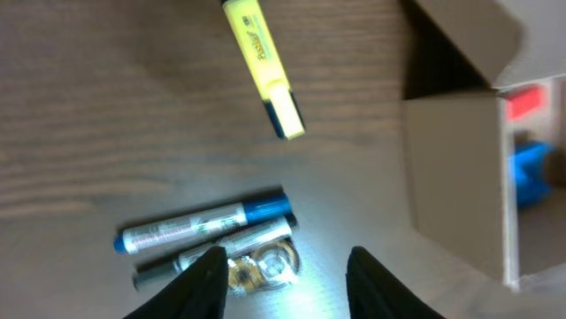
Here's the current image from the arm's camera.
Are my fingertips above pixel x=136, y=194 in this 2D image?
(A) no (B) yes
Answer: A
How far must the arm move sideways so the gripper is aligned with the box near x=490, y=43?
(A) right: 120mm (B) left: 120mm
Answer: A
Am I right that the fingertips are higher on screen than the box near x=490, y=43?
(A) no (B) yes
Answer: A
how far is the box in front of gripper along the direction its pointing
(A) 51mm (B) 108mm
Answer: B
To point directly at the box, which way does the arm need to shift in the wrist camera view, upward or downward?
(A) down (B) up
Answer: B
